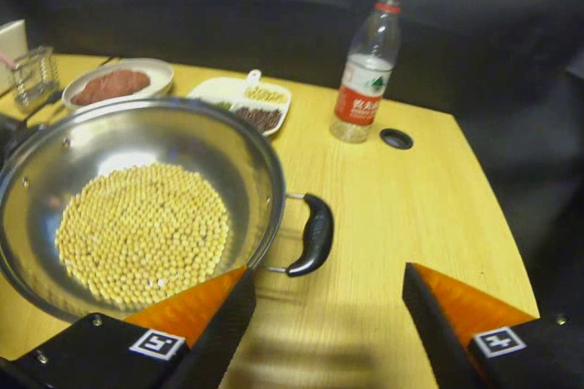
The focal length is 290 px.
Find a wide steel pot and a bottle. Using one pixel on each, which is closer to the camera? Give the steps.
Wide steel pot: at (163, 130), depth ≈ 27.5 cm
Bottle: at (374, 47), depth ≈ 33.2 cm
Depths: 27.5 < 33.2
Closer: wide steel pot
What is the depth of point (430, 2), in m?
0.41
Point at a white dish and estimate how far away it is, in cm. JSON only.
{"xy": [159, 70], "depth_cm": 46.4}
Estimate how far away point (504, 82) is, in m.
0.48
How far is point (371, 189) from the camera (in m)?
0.34
